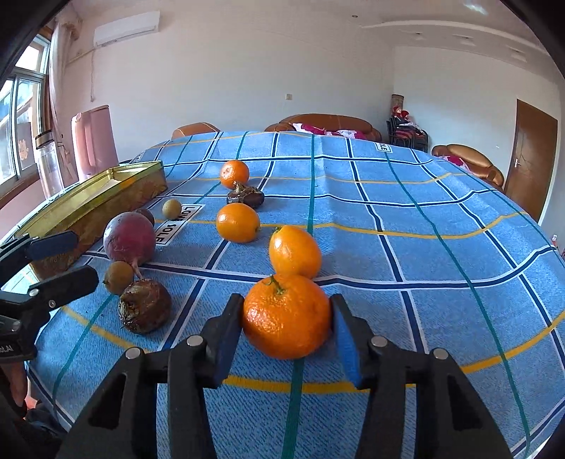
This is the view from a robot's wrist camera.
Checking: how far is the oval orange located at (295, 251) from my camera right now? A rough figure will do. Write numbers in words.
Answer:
Fourteen centimetres.
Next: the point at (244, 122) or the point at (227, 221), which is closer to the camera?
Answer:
The point at (227, 221).
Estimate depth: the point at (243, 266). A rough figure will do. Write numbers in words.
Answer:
Seventeen centimetres.
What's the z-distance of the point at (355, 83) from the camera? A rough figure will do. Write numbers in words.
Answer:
Two hundred seventy-nine centimetres.
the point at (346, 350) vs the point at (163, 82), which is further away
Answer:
The point at (163, 82).
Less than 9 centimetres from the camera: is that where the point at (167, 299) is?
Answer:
No.
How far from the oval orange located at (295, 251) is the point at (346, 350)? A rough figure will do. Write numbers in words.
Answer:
Seven centimetres.
